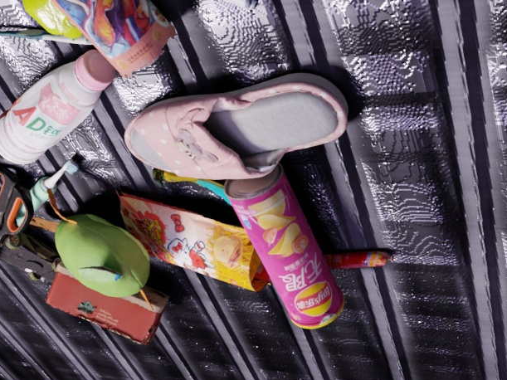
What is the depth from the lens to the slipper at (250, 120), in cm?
79.5
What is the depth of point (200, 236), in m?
0.941
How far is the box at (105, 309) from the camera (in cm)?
113.4
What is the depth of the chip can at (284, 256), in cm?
87.5
